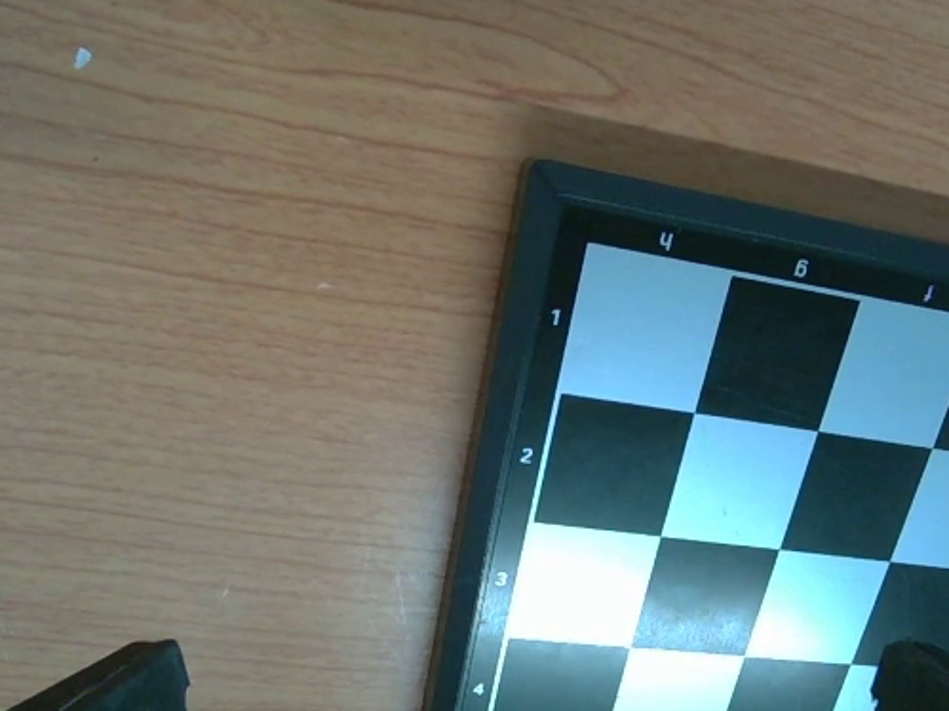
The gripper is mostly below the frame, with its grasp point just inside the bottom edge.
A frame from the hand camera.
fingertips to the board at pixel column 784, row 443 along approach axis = 85 millimeters
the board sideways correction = right 60 millimeters
